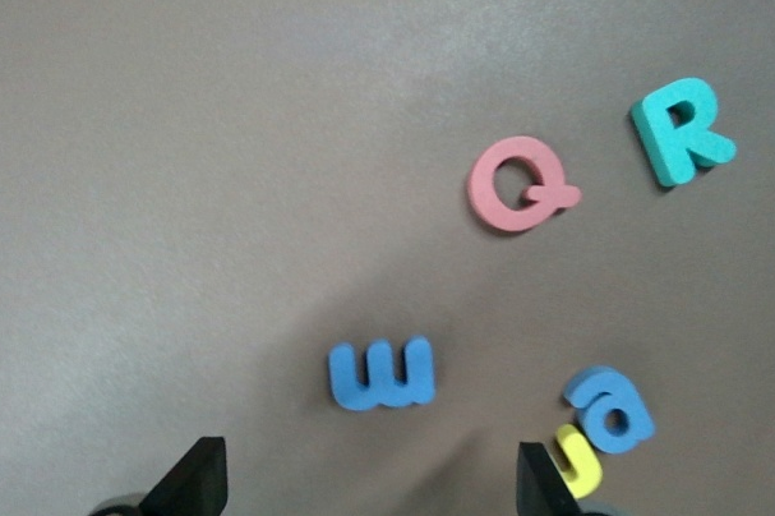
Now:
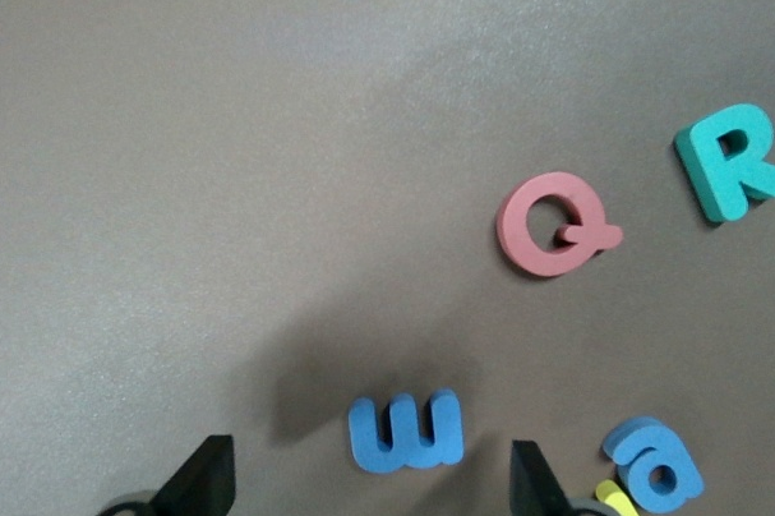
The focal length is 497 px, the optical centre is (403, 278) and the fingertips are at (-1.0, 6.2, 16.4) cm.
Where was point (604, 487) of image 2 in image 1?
[564, 430]
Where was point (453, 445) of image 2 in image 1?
[425, 386]
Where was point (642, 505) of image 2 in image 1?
[598, 445]
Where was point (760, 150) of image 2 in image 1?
[705, 120]
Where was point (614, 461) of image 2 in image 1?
[573, 406]
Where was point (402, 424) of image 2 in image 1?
[378, 367]
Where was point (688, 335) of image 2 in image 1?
[642, 290]
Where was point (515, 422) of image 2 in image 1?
[483, 368]
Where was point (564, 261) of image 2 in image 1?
[527, 217]
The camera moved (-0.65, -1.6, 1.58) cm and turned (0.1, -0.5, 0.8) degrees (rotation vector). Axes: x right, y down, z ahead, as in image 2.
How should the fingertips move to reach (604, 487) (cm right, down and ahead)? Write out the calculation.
Same point in image 1: (564, 430)
Lens distortion: small
Without the rotation = (564, 430) rotated by (-0.1, 0.5, -0.8) degrees = (571, 429)
Shift in y = 429 - 487 = -58 px
Pixels from centre = 429 - 278 = 151 px
Depth = (focal length · move down - pixels from centre · move ahead) / shift = (497 · (-1.6) - 151 · 1.58) / (-58) = (-795.2 - 238.58) / (-58) = -1033.78 / (-58) = 17.8 cm
Right of the camera ≈ 7.3 cm
Down from the camera ≈ 7.6 cm
Offset = (right, down, depth) - fingertips = (7.3, 7.6, 17.8) - (-1.0, 6.2, 16.4) = (8.3, 1.4, 1.4) cm
Is that point where the fingertips would close? no
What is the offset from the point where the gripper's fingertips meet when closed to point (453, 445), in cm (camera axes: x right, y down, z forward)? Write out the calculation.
Same point in image 1: (425, 386)
Lens distortion: small
Without the rotation = (425, 386) rotated by (-0.1, 0.5, -0.8) degrees = (431, 387)
Shift in y = 387 - 445 = -58 px
Pixels from centre = 387 - 278 = 109 px
Depth = (focal length · move down - pixels from centre · move ahead) / shift = (497 · (-1.6) - 109 · 1.58) / (-58) = (-795.2 - 172.22) / (-58) = -967.42 / (-58) = 16.7 cm
Right of the camera = (x - centre x) · depth / focal length = (453 - 403) · 16.7 / 497 = 1.7 cm
Down from the camera = (y - centre y) · depth / focal length = (445 - 278) · 16.7 / 497 = 5.6 cm
Offset = (right, down, depth) - fingertips = (1.7, 5.6, 16.7) - (-1.0, 6.2, 16.4) = (2.7, -0.6, 0.3) cm
Is that point where the fingertips would close? maybe
